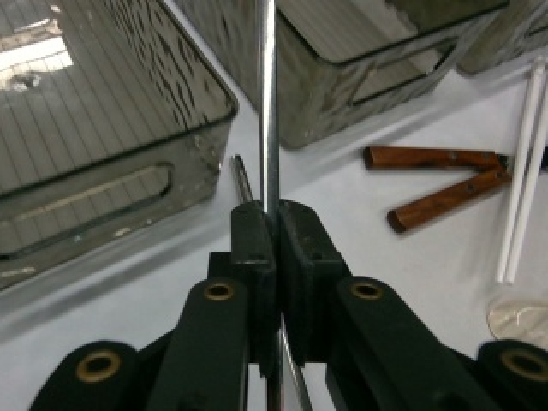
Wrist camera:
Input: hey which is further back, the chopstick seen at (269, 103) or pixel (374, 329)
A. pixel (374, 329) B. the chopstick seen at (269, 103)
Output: B
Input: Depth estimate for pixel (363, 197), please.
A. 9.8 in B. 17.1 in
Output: A
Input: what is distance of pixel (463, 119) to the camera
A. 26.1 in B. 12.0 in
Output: B
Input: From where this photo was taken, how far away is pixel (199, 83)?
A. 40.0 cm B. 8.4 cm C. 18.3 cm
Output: C
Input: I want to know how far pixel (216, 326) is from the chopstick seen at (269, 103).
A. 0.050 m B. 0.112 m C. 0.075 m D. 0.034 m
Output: C
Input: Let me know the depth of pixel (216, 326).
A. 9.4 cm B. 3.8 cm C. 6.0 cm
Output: C
